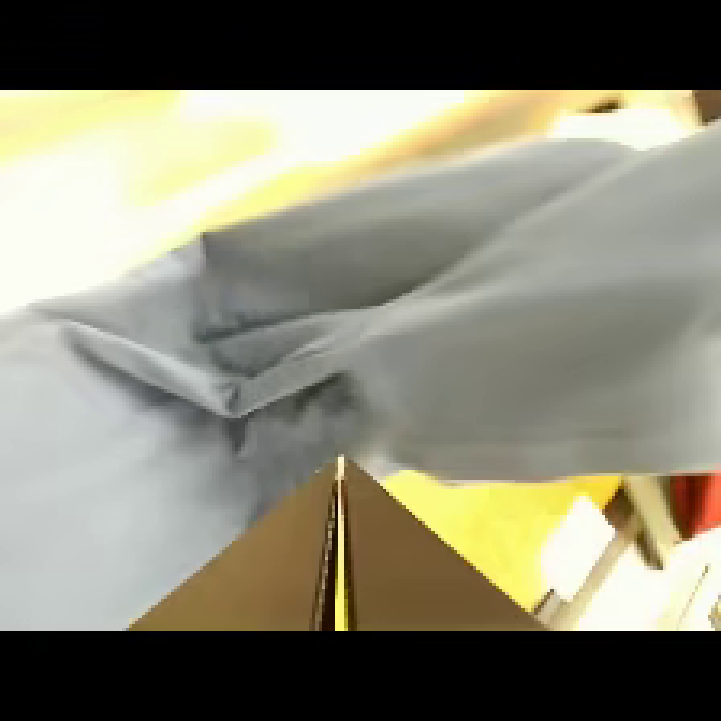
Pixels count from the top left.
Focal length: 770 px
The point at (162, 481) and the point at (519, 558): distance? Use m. Just about 0.338 meters.
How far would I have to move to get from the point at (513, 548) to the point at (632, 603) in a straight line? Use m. Around 0.165 meters.
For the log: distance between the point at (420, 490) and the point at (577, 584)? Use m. Roughly 0.207 meters in a straight line.
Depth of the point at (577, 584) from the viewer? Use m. I'd estimate 0.687 meters.
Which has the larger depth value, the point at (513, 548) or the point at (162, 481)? The point at (513, 548) is more distant.
